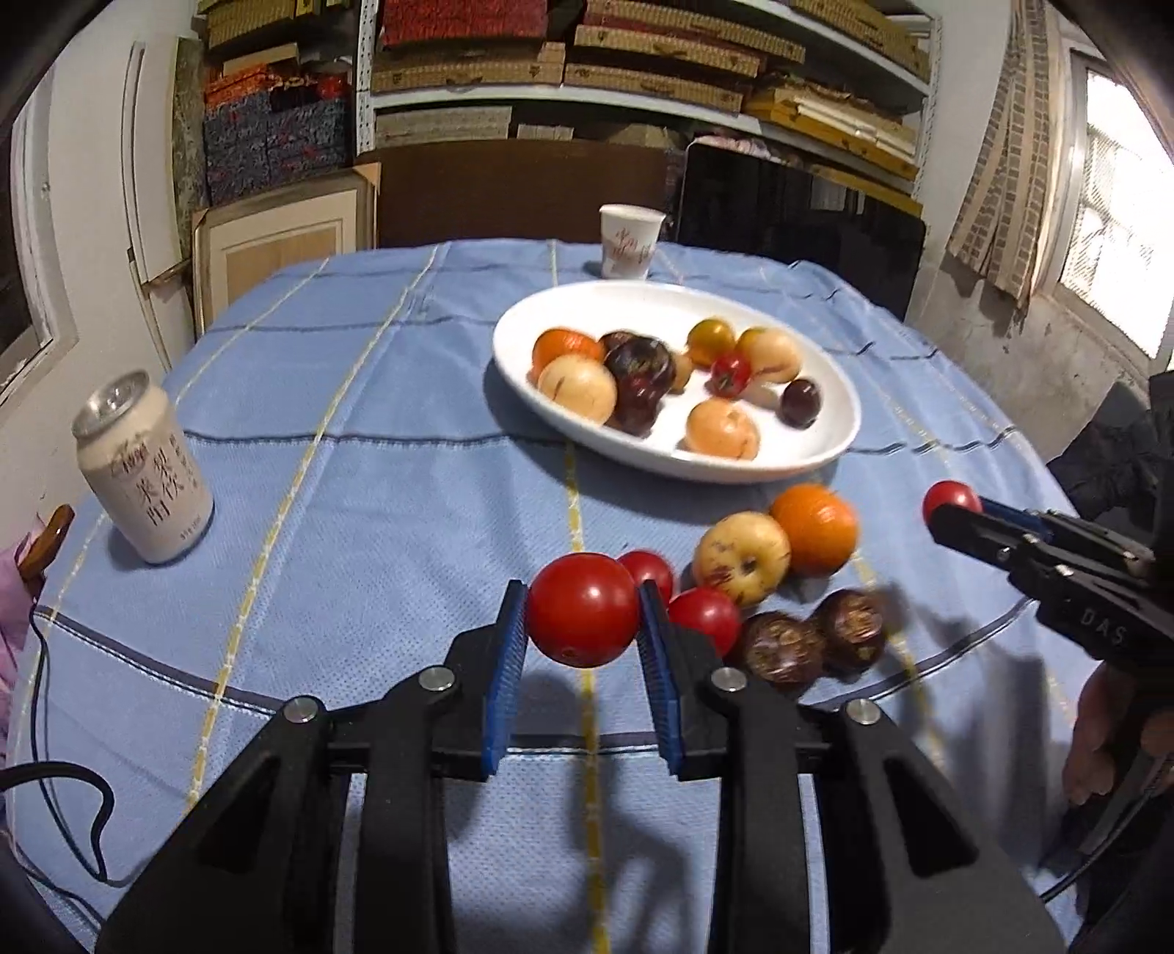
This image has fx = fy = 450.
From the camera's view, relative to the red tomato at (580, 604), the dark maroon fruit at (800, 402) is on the right.
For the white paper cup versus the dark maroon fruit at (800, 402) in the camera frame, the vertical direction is up.
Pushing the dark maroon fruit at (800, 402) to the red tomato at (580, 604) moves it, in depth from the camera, closer
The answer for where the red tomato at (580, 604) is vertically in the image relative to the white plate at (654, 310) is down.
